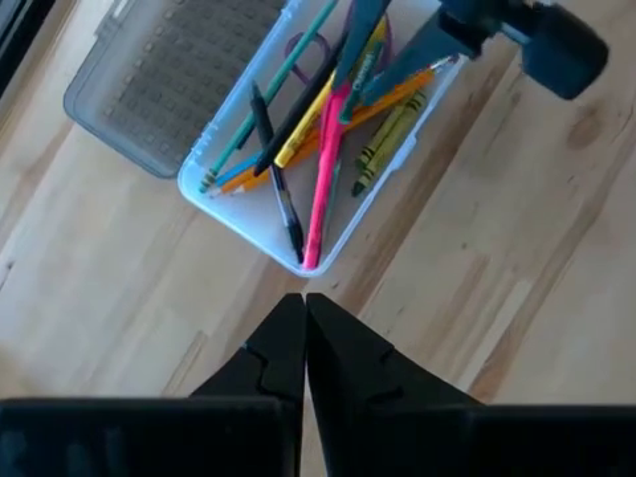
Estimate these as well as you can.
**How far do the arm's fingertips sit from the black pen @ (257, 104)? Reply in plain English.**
Distance from the fingertips to the black pen @ (257, 104): 25.1 cm.

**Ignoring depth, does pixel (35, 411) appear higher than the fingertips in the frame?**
No.

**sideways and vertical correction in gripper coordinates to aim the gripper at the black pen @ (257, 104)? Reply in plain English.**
Move the gripper 2.1 cm to the left and 4.2 cm up.

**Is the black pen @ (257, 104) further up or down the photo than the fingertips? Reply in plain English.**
In the photo, the black pen @ (257, 104) appears further up.

